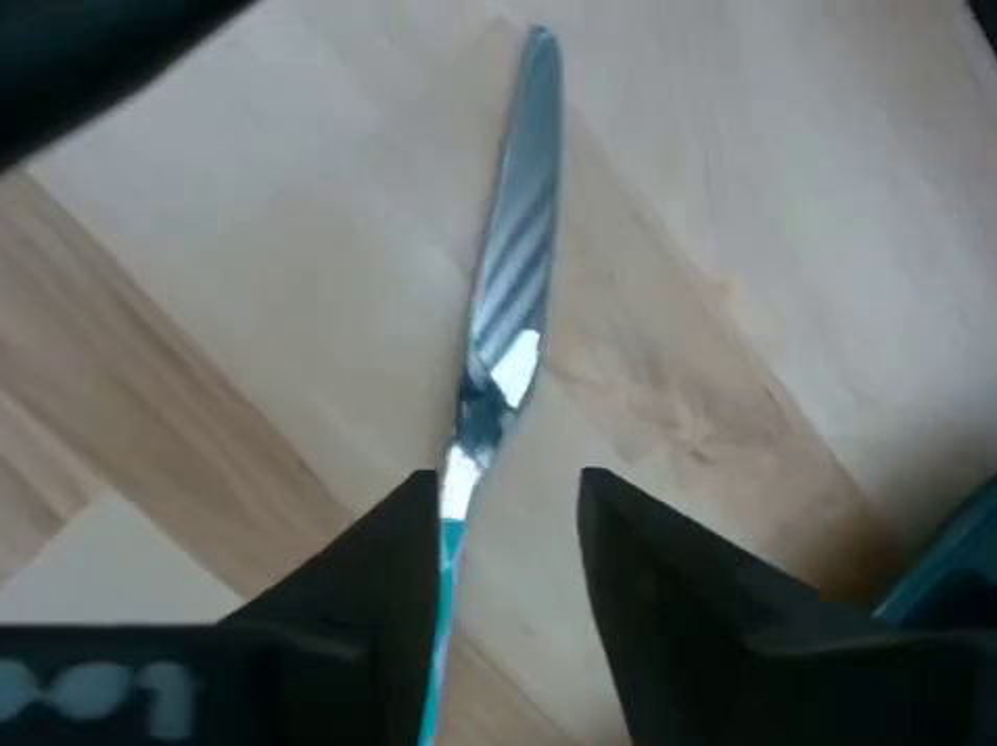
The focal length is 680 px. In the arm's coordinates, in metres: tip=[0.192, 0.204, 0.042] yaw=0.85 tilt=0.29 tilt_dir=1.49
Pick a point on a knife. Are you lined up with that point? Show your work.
Knife: pixel (498, 314)
Where the gripper would land: (450, 426)
Gap right in the picture ≈ 0.010 m
Gap up in the picture ≈ 0.026 m
Picture right, in the arm's axes = (cos(yaw), sin(yaw)) = (cos(0.85), sin(0.85)) = (0.660, 0.751)
Picture up, in the arm's axes = (-sin(yaw), cos(yaw)) = (-0.751, 0.660)
Move = gap right * picture right + gap up * picture up = 0.010 * (0.660, 0.751) + 0.026 * (-0.751, 0.660) = (-0.013, 0.025) m
New position = tip + move = (0.192, 0.204) + (-0.013, 0.025) = (0.179, 0.229) m
Distance to move = sqrt((-0.013)^2 + 0.025^2) = 0.028 m
Lined up (within 0.02 m)? 0.028 >= 0.02, so no
